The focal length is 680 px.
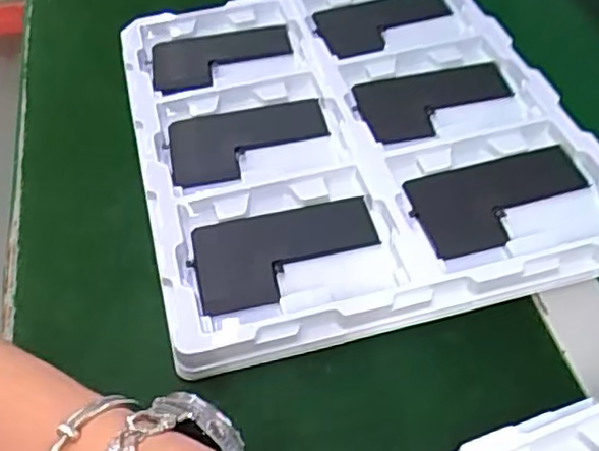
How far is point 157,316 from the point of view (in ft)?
1.306

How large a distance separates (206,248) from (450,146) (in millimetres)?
168

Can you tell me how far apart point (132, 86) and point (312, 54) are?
13.4 centimetres

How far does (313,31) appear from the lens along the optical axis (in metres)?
0.523

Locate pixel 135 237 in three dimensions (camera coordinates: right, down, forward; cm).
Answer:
(-10.1, 0.8, 41.9)

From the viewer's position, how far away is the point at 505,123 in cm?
44.8

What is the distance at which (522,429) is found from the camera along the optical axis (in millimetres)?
314

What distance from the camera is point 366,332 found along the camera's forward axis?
368 millimetres

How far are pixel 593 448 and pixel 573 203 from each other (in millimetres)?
152

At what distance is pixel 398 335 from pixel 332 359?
4.0cm

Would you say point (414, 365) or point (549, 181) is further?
point (549, 181)

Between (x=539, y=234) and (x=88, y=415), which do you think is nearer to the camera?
(x=88, y=415)

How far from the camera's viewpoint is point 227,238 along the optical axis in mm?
406

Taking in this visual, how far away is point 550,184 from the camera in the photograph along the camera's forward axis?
1.368 ft

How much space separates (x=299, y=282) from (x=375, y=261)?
45 mm

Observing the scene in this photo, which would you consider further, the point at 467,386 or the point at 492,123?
the point at 492,123

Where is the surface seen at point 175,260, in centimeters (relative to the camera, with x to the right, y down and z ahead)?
(-7.0, 2.0, 38.4)

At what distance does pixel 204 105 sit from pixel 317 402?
23.3cm

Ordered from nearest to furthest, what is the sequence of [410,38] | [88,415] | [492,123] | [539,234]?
[88,415]
[539,234]
[492,123]
[410,38]

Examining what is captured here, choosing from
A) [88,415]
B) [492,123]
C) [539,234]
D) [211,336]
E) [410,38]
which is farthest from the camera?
[410,38]

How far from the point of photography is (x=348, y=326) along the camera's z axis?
362mm

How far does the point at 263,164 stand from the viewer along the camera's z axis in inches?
17.57

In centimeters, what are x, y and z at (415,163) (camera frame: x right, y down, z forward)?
(7.3, -3.9, 43.1)
